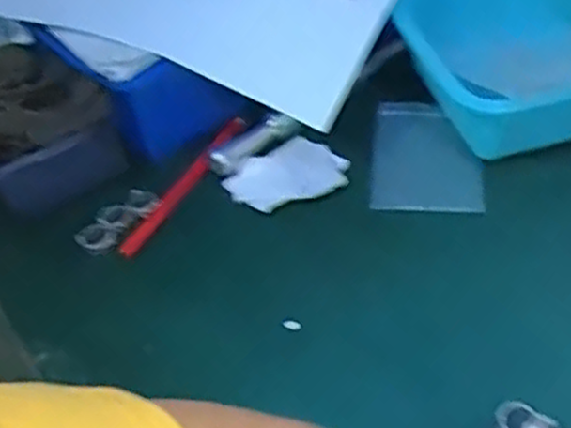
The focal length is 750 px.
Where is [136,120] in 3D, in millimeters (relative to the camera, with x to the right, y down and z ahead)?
(-111, -70, 577)

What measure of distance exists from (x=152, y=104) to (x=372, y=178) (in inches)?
6.91

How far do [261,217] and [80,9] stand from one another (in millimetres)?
492

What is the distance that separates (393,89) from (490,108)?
0.553 feet

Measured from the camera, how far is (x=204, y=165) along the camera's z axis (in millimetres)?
576

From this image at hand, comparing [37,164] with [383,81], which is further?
[383,81]

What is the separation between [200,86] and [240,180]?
0.095m

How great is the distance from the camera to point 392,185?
1.779 feet

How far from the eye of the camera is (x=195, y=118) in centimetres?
63.2

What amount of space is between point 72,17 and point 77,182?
1.327ft

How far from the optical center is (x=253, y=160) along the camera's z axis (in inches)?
22.83

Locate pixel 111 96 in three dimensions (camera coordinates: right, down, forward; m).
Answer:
(-0.124, -0.084, 0.552)

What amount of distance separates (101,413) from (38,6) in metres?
0.696

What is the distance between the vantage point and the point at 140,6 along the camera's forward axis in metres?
1.009

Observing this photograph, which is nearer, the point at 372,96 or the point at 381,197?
the point at 381,197

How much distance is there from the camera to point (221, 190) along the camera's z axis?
0.569m

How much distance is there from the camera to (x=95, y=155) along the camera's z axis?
57.2cm

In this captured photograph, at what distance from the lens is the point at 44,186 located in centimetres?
56.9

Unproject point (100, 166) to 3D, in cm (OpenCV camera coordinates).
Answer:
(-14.0, -3.6, 58.7)

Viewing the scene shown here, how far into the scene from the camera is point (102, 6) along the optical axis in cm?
94.8

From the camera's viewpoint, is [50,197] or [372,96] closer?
[50,197]
